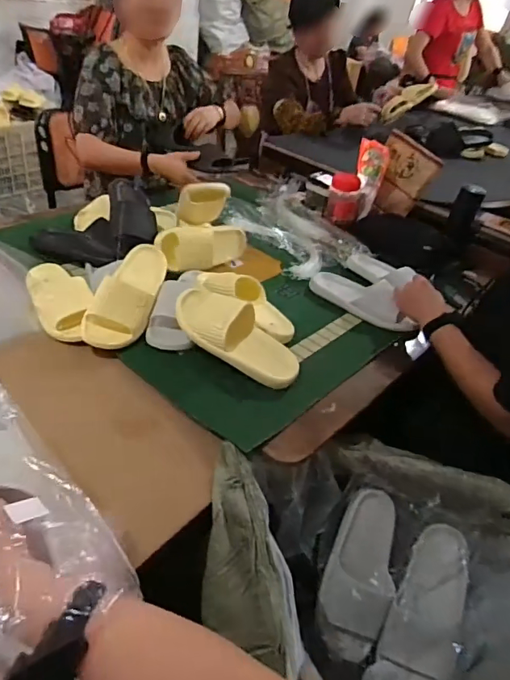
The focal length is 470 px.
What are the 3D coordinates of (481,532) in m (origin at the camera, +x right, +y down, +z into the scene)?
(0.370, 0.315, 0.795)

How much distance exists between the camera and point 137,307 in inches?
34.28

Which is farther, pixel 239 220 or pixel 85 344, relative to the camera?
pixel 239 220

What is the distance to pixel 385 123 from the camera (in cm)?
210.7

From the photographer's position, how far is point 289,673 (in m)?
0.56

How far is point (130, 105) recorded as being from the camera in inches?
59.39

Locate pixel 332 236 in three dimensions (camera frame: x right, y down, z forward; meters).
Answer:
(0.227, -0.304, 1.392)

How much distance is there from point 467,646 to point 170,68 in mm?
1765

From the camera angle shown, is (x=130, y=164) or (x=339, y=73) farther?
(x=339, y=73)

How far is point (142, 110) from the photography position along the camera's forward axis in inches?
60.22

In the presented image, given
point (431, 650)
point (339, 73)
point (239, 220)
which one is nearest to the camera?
point (431, 650)

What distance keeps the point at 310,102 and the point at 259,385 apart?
1878 mm

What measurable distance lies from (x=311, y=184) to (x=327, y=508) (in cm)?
119.2

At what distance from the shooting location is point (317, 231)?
4.680 ft

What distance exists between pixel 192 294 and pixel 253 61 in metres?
2.16

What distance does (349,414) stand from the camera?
799 millimetres

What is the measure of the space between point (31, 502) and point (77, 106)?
137.1cm

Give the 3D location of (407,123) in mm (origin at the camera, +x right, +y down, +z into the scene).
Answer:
(768, -1095, 2403)

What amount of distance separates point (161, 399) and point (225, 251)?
51.8 cm

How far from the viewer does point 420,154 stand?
1.43 meters

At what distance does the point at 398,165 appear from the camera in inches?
59.74

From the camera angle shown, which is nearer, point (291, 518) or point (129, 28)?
point (291, 518)

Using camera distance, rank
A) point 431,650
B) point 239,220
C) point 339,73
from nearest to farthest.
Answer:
1. point 431,650
2. point 239,220
3. point 339,73
